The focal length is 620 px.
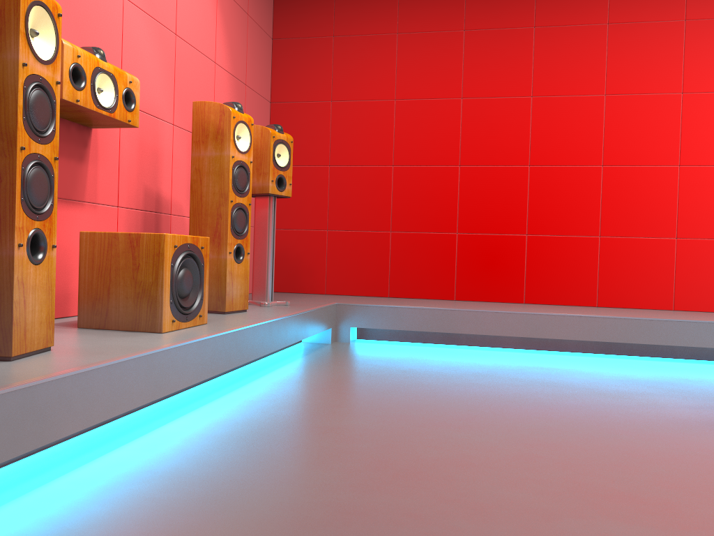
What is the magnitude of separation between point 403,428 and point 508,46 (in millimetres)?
3431

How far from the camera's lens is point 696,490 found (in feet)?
5.00

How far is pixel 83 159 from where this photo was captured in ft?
8.86

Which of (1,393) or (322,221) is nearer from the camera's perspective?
(1,393)

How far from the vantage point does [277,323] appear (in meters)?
2.89

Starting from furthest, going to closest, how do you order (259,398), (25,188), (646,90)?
(646,90)
(259,398)
(25,188)

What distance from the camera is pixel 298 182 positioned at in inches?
191

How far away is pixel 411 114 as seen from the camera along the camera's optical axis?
466cm

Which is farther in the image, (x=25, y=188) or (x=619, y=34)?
(x=619, y=34)

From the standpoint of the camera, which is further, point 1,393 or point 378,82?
point 378,82

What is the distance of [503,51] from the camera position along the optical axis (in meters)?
4.51

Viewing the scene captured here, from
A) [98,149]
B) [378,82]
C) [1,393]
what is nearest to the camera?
[1,393]

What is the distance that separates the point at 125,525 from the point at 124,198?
82.1 inches

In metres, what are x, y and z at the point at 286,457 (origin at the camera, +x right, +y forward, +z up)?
(-0.19, 1.67, -0.51)

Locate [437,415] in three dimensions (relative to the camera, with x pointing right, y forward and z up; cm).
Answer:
(28, 218, -52)

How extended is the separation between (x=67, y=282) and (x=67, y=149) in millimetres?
559

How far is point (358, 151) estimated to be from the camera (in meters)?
4.75

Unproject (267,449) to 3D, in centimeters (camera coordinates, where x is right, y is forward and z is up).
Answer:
(-25, 173, -51)

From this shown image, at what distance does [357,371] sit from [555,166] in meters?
2.39

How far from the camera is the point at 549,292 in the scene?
4457 mm

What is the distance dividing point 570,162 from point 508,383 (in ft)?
7.31

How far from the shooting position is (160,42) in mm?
3282

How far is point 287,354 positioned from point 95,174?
1.35 m
